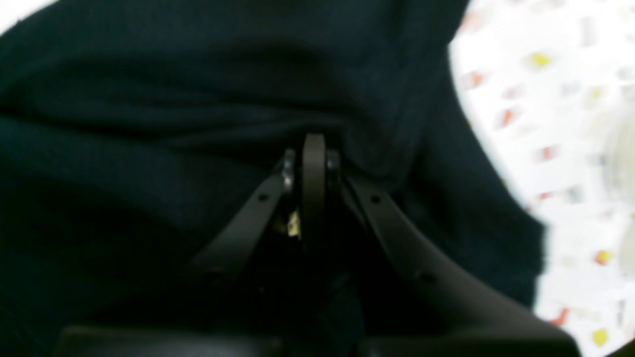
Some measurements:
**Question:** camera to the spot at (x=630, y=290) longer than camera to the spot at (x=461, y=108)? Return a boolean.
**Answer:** True

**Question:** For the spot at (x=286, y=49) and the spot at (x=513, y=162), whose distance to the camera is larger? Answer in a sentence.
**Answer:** Given the spot at (x=286, y=49) and the spot at (x=513, y=162), the farther one from the lens is the spot at (x=513, y=162).

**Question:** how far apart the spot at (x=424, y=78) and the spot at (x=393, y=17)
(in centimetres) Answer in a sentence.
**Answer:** distance from the spot at (x=424, y=78) to the spot at (x=393, y=17) is roughly 2.8 cm

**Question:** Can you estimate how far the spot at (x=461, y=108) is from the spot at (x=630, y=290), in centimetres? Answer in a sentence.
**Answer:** In the real scene, the spot at (x=630, y=290) and the spot at (x=461, y=108) are separated by 13.9 cm, point to point.

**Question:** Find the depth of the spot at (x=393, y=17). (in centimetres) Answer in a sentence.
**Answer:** The photo places the spot at (x=393, y=17) at a depth of 11.2 cm.

